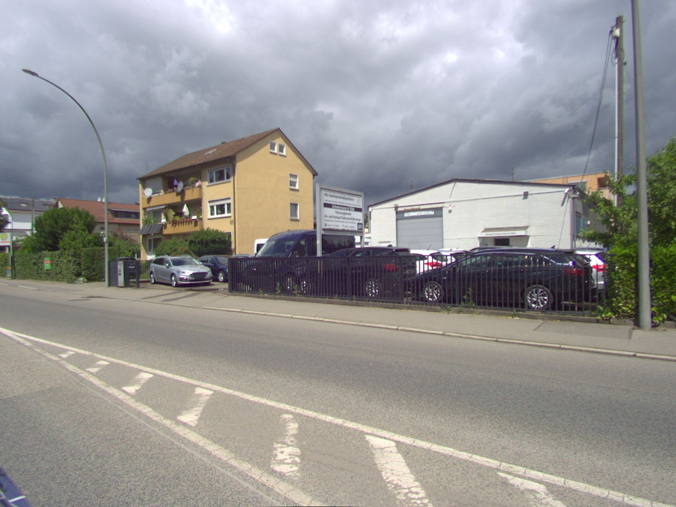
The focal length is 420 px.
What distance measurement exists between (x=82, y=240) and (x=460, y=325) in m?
23.5

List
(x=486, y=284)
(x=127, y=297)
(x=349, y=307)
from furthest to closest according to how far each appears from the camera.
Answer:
1. (x=127, y=297)
2. (x=349, y=307)
3. (x=486, y=284)

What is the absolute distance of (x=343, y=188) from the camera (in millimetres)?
14757

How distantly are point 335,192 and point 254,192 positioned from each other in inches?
857

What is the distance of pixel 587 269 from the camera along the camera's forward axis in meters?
10.0

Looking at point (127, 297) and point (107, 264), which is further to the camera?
point (107, 264)

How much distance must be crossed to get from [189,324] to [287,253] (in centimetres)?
688

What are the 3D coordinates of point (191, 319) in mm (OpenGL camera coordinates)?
(-3712, -1627, -10511)

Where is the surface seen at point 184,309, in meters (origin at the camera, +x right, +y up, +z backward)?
(-4.78, -1.69, -12.91)

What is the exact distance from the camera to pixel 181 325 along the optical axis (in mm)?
9469

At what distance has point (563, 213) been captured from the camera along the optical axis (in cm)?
2768

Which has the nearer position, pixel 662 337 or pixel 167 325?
pixel 662 337

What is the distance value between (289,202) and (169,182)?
12.3 meters

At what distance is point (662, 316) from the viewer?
323 inches

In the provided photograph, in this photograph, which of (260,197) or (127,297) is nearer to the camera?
(127,297)

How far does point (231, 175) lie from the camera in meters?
33.6

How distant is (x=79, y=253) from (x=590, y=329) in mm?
25631

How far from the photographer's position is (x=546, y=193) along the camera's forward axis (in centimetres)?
2823

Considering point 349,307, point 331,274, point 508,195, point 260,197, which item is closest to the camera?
point 349,307

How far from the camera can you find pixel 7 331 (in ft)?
27.5

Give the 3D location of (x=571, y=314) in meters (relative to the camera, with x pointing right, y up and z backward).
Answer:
(4.91, -1.25, -9.13)

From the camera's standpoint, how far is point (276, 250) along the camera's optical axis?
18073 millimetres

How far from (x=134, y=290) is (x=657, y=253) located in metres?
19.3
